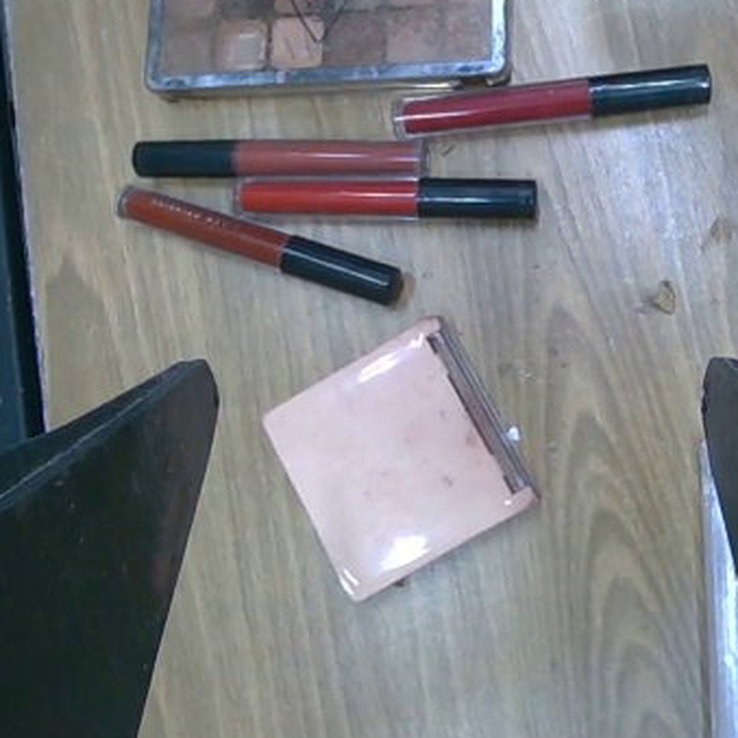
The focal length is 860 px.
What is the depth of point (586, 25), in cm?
29.0
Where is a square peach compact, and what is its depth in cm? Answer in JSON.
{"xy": [401, 456], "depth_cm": 26.7}
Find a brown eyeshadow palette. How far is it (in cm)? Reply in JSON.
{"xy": [327, 9], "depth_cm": 29.7}
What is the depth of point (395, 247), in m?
0.29
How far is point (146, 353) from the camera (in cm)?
29.7
